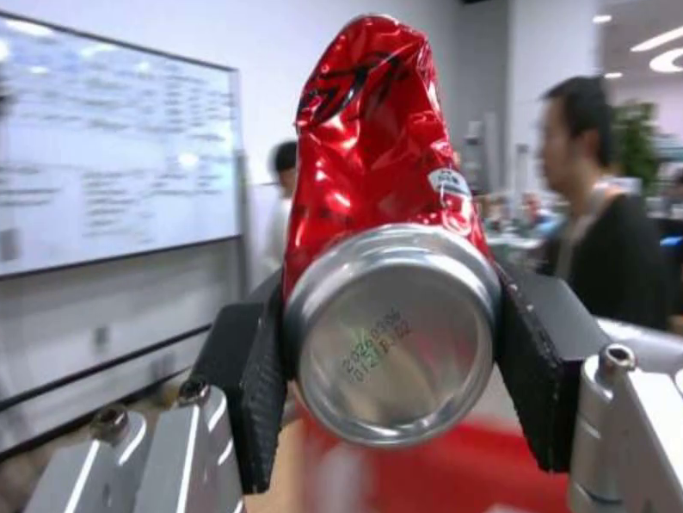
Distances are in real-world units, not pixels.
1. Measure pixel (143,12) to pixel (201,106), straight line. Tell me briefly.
Between pixel (143,12) and pixel (201,106), the distance is 50cm.
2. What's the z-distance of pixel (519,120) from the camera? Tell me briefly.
The depth at pixel (519,120) is 547cm.
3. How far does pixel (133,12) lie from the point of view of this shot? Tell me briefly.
Pixel (133,12) is at a depth of 241cm.
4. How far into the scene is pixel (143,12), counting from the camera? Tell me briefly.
Measured from the camera, pixel (143,12) is 246cm away.
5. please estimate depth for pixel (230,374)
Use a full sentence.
Relative to the camera, pixel (230,374) sits at a depth of 8cm.
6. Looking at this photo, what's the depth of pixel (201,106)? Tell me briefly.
The estimated depth of pixel (201,106) from the camera is 272cm.
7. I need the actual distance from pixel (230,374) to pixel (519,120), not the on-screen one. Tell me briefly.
The Euclidean distance from pixel (230,374) to pixel (519,120) measures 605cm.
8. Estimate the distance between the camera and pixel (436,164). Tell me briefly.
Pixel (436,164) appears at a camera distance of 11cm.
